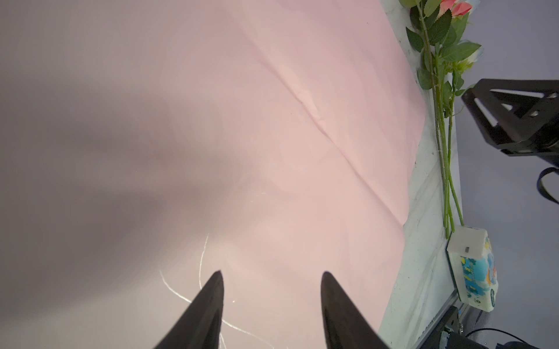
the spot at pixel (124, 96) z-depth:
122 mm
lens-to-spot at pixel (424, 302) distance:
359 mm
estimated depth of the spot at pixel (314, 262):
206 mm
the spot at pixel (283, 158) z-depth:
189 mm
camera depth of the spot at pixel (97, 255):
112 mm
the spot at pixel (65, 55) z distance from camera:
108 mm
